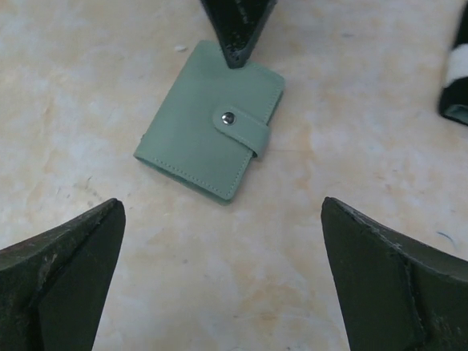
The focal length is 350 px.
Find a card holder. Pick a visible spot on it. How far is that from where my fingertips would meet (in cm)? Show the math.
Where the fingertips would meet: pixel (222, 209), depth ≈ 14.9 cm
Card holder: pixel (207, 135), depth ≈ 24.8 cm
Forward = object depth − fingertip depth = 24.8 − 14.9 = 9.9 cm
Right of the fingertips ≈ -1.4 cm
Down from the fingertips ≈ -3.9 cm
Total distance = √(forward² + right² + down²) = √(9.9² + (-1.4)² + (-3.9)²) = 10.7 cm
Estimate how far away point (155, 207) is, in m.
0.25
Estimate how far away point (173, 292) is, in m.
0.23
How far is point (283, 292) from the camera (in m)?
0.24
